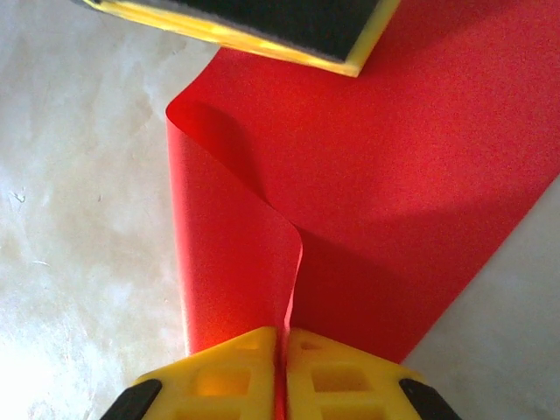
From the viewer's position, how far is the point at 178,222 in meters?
0.11

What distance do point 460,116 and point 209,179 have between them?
7.1 cm

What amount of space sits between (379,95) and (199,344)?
0.289 ft

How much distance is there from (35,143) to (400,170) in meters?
0.15

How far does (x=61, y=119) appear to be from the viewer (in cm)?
14.1

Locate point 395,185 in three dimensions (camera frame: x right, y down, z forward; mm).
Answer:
(29, -7, 86)

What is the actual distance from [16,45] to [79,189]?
0.09 m

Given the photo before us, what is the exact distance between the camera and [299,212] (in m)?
0.10

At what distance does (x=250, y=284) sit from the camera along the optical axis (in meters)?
0.10

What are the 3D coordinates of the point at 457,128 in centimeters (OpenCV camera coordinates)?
(4.2, -2.0, 8.1)

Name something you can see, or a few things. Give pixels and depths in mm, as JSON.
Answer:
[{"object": "sheet", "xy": [402, 149], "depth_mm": 86}]

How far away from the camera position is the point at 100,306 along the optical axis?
124 millimetres

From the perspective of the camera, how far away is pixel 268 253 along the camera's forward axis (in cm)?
9.8

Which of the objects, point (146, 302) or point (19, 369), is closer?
point (146, 302)

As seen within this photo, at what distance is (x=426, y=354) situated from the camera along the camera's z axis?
0.267 ft

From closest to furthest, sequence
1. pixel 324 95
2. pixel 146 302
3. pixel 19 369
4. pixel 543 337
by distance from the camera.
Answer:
pixel 543 337
pixel 324 95
pixel 146 302
pixel 19 369

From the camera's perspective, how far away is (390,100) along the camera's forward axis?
88 mm

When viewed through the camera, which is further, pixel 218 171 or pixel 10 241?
pixel 10 241
